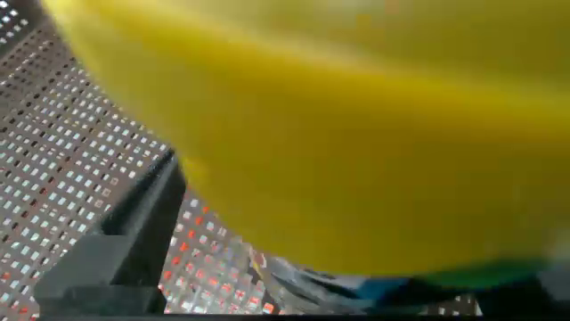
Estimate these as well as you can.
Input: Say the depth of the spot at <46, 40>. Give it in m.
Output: 0.331 m
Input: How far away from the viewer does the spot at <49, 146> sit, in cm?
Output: 28.5 cm
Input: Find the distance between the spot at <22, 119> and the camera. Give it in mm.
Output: 296 mm
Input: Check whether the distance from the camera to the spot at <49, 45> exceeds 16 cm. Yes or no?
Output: yes
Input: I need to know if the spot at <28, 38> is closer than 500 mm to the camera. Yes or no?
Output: yes
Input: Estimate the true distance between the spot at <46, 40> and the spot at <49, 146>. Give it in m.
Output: 0.138 m
